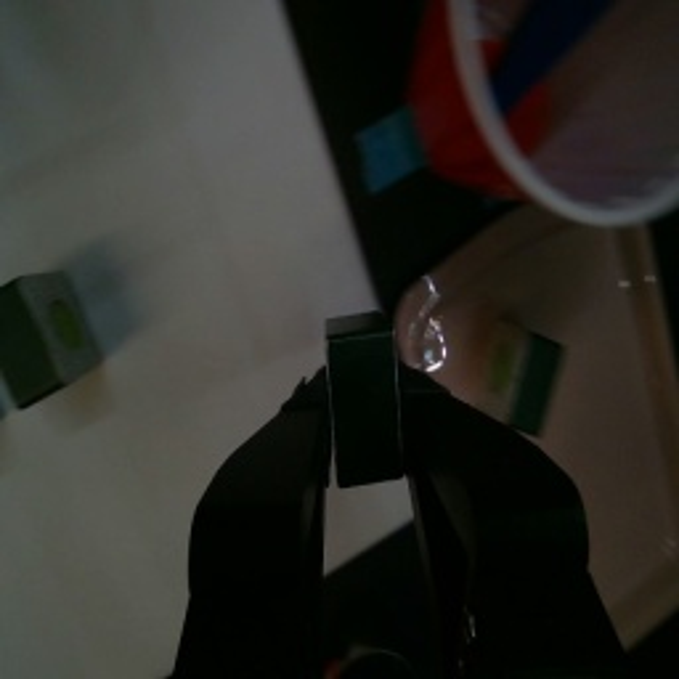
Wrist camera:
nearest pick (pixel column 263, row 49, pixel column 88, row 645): Pixel column 263, row 49
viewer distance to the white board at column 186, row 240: 0.197 m
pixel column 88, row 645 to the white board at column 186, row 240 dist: 0.171 m
